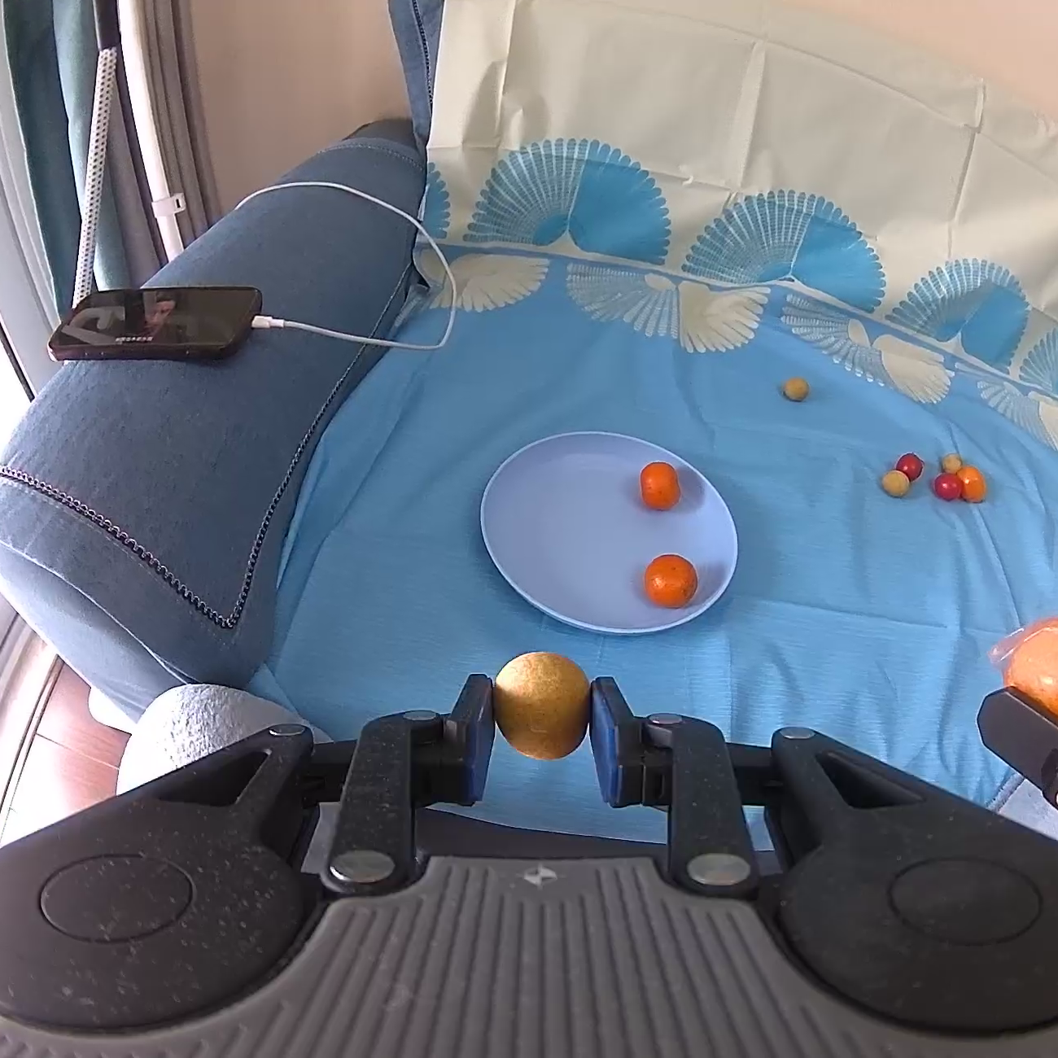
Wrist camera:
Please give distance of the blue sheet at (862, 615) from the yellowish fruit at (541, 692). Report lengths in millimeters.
~413 millimeters
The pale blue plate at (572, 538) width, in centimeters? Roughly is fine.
~20 centimeters
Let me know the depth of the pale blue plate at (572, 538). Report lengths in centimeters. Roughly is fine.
~47 centimeters
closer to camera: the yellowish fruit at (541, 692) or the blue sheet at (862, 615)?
the yellowish fruit
